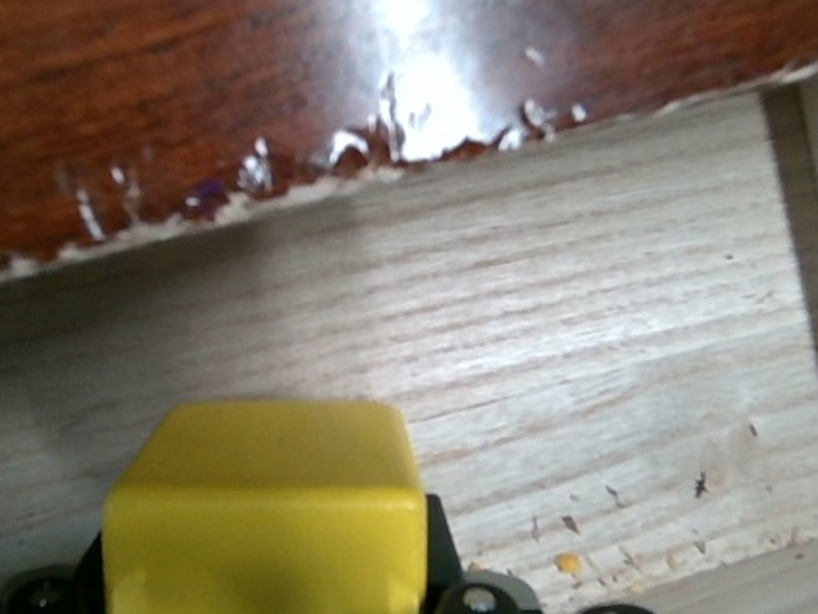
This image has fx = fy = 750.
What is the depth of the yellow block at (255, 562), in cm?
11.0
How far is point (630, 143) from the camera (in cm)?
17.7
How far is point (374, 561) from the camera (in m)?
0.109
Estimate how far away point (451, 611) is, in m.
0.112
